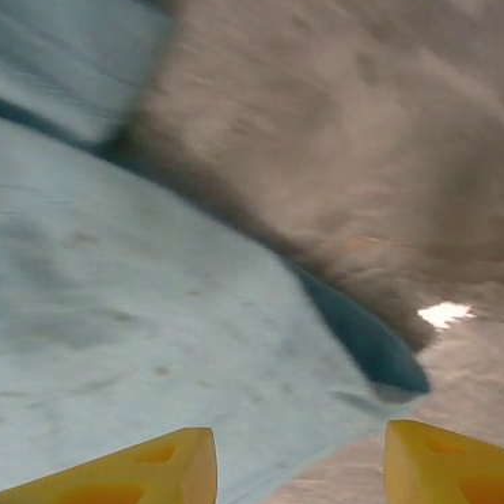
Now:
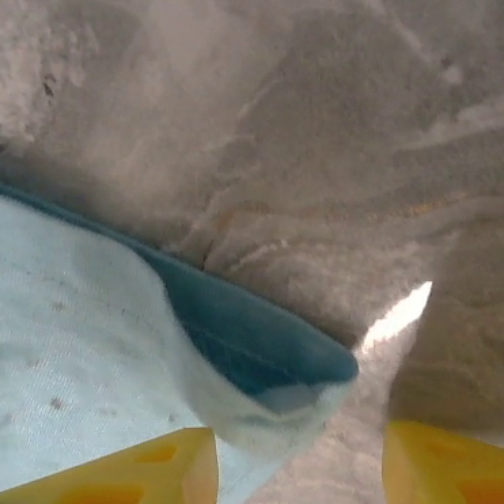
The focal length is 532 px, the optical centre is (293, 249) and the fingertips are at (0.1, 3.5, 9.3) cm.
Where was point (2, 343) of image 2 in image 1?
[136, 315]
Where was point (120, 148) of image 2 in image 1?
[282, 180]
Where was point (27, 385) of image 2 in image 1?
[144, 352]
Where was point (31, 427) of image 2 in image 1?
[134, 388]
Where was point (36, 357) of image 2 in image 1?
[160, 331]
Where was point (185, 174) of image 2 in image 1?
[328, 207]
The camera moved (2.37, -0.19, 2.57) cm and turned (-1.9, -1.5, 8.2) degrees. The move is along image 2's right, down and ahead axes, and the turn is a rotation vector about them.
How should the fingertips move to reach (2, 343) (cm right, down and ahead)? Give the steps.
Match in image 1: (136, 315)
Lens distortion: small
With the camera's turn undone = (136, 315) rotated by (1.9, 1.5, -8.2) degrees = (161, 317)
Disparity in x = 161 - 2 = 159 px
Pixels from centre = 161 - 293 = -132 px
Depth = (focal length · move right - pixels from centre · move ahead) / disparity = (532 · 2.37 - (-132) · 2.57) / 159 = (1260.84 - (-339.24)) / 159 = 1600.08 / 159 = 10.1 cm
Right of the camera = (x - centre x) · depth / focal length = (2 - 293) · 10.1 / 532 = -5.5 cm
Down from the camera = (y - centre y) · depth / focal length = (343 - 249) · 10.1 / 532 = 1.8 cm
Offset = (right, down, depth) - fingertips = (-5.5, 1.8, 10.1) - (0.1, 3.5, 9.3) = (-5.6, -1.7, 0.8) cm
Is that point where the fingertips would close? no
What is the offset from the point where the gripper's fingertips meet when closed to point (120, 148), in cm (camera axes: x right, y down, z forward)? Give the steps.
Match in image 1: (282, 180)
Lens distortion: small
With the camera's turn undone = (282, 180) rotated by (1.9, 1.5, -8.2) degrees = (285, 163)
Disparity in x = 285 - 120 = 165 px
Pixels from centre = 285 - 293 = -8 px
Depth = (focal length · move right - pixels from centre · move ahead) / disparity = (532 · 2.37 - (-8) · 2.57) / 165 = (1260.84 - (-20.56)) / 165 = 1281.4 / 165 = 7.8 cm
Right of the camera = (x - centre x) · depth / focal length = (120 - 293) · 7.8 / 532 = -2.5 cm
Down from the camera = (y - centre y) · depth / focal length = (148 - 249) · 7.8 / 532 = -1.5 cm
Offset = (right, down, depth) - fingertips = (-2.5, -1.5, 7.8) - (0.1, 3.5, 9.3) = (-2.6, -5.0, -1.5) cm
Is that point where the fingertips would close? no
